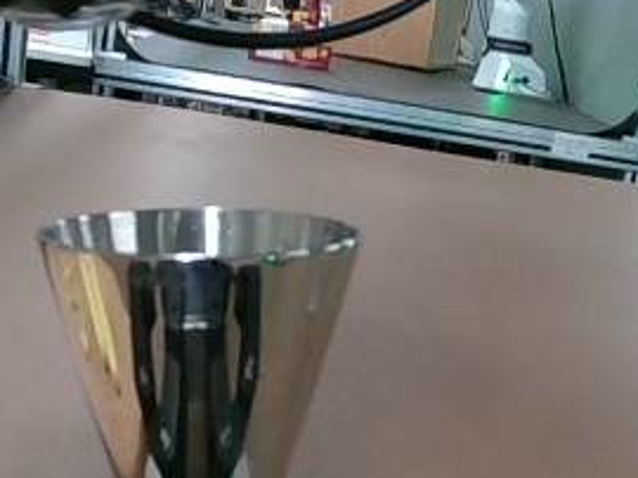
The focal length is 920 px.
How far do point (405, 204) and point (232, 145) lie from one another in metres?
0.283

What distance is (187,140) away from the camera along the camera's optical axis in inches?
45.24

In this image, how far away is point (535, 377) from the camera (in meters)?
0.563

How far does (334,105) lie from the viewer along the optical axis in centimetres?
196.5

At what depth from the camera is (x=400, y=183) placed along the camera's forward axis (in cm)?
109.7

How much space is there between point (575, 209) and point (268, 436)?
1.063 metres

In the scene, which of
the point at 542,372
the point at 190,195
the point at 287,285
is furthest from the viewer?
the point at 190,195

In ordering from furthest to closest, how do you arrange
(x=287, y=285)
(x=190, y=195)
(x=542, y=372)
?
(x=190, y=195), (x=542, y=372), (x=287, y=285)

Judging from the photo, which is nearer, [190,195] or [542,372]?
[542,372]

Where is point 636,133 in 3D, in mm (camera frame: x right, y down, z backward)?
(690, -229, -2039)

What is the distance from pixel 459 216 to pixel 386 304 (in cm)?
34.5

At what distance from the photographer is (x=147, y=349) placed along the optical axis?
0.355 feet

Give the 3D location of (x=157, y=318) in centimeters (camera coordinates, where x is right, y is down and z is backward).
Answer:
(-1.9, 0.9, -10.7)

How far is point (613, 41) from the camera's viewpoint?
2312 mm

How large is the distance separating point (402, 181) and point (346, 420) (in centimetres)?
67.9

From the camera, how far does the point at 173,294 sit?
0.347 feet

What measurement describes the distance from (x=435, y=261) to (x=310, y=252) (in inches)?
26.74

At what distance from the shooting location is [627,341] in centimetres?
66.0

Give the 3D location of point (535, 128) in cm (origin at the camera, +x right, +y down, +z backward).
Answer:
(46.2, -23.6, -200.0)

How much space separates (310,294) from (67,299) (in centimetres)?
3.1

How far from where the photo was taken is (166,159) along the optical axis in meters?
1.011

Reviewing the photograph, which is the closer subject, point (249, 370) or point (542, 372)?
point (249, 370)
